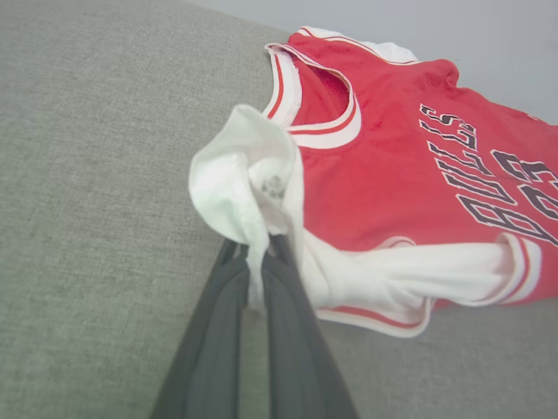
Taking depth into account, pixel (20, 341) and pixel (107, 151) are 99 millimeters apart.
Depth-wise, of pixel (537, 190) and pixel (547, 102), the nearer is pixel (537, 190).
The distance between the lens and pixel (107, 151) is 154 millimeters.
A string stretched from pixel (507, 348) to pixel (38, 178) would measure 270 millimeters.
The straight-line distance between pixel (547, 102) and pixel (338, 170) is 716 millimeters.
